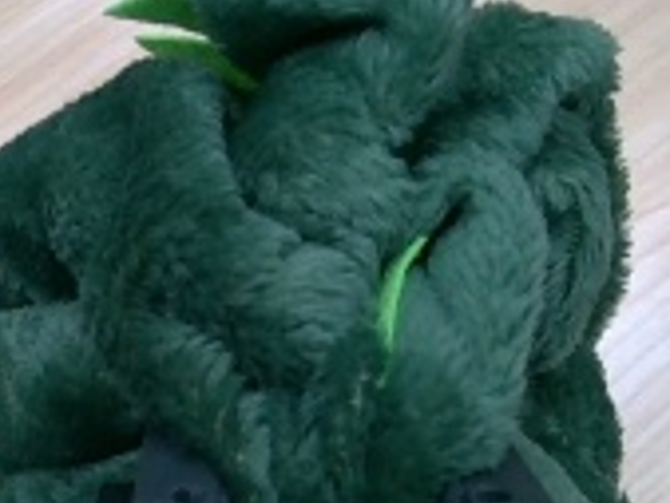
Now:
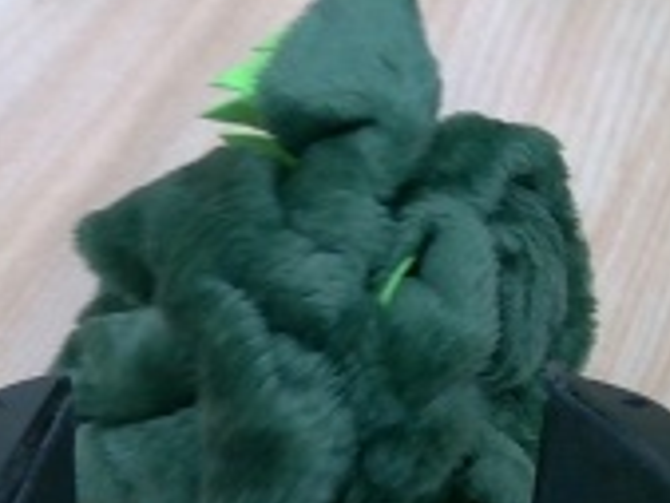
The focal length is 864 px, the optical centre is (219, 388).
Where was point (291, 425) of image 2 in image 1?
moved
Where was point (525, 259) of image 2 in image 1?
moved
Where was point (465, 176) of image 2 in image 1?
moved
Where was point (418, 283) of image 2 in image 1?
moved
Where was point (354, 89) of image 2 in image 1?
moved
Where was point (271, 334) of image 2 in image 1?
moved
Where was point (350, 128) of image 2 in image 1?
moved
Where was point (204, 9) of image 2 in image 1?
out of view
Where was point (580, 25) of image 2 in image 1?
out of view
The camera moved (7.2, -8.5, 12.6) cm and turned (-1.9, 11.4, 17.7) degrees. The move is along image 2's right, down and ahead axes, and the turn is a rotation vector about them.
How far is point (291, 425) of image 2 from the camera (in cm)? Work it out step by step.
Match in image 1: it moved, so can't triangulate
Estimated depth ≈ 12.4 cm
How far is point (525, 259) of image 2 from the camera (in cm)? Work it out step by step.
Match in image 1: it moved, so can't triangulate
Estimated depth ≈ 15.5 cm
